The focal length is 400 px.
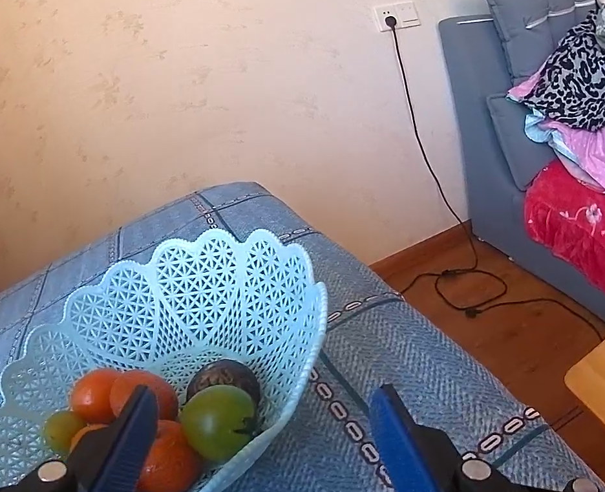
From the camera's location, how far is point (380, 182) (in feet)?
4.415

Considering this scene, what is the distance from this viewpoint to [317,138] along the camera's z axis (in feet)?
3.975

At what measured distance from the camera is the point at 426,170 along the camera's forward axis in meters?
1.395

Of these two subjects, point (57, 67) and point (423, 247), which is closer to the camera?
point (57, 67)

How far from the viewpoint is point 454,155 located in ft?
4.647

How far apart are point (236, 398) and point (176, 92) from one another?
1044 mm

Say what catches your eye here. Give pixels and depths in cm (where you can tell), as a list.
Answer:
- dark fruit (224, 376)
- light blue lattice basket (194, 282): 27.2 cm
- grey sofa (498, 82): 119.7 cm

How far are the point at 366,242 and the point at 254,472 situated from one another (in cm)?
128.0

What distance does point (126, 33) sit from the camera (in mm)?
906

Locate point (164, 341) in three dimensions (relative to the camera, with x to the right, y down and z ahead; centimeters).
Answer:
(-9.7, 6.6, 26.4)

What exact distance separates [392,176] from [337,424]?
1.254 metres

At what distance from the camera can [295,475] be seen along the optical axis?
157 millimetres

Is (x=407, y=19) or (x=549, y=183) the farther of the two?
(x=407, y=19)

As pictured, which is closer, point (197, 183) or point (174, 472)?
point (174, 472)

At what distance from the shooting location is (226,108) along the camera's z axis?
1082 mm

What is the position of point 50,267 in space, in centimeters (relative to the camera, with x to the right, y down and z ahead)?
(-37.4, 2.3, 50.9)

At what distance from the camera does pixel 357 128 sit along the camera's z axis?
1247 millimetres

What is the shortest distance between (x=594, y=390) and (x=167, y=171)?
1.158 meters
